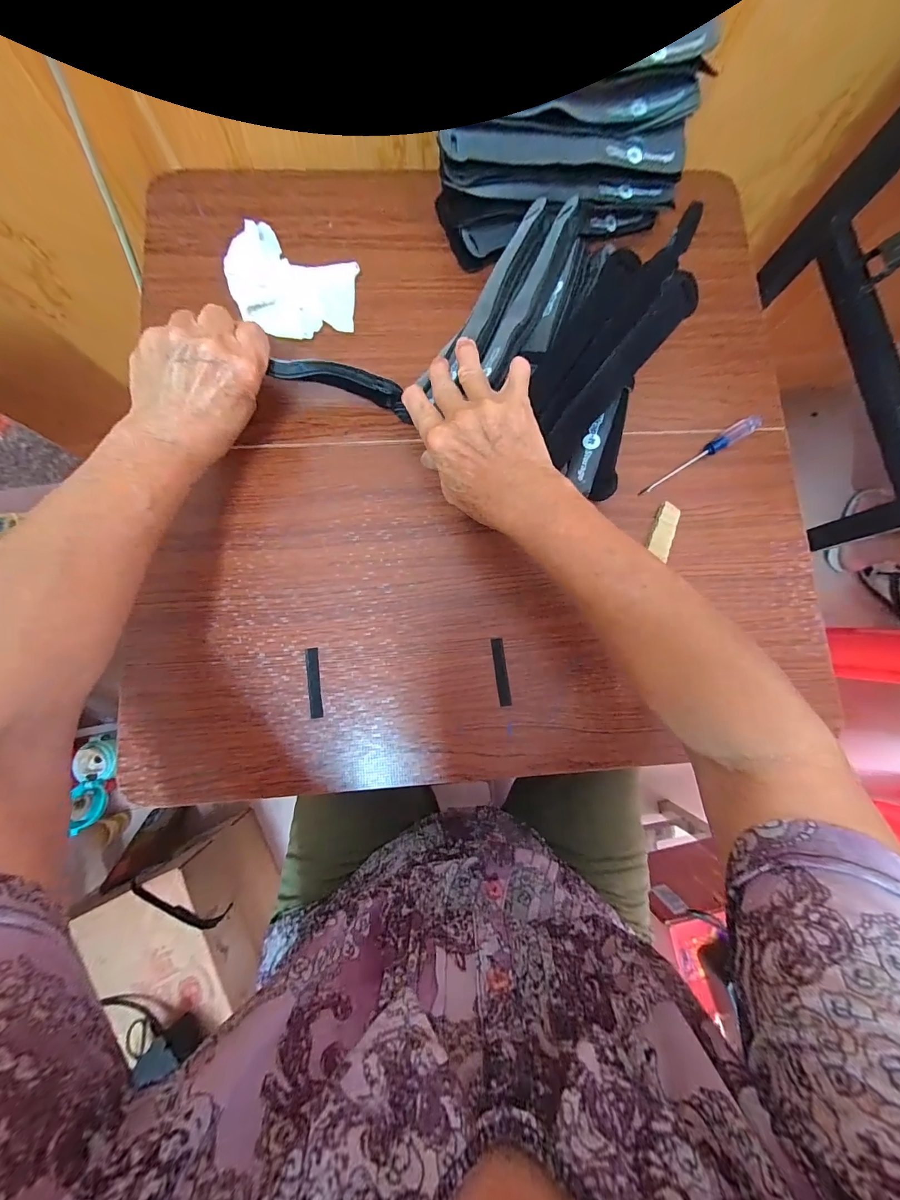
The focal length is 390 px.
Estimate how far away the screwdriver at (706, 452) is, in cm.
35.4
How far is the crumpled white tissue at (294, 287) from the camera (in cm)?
36.2
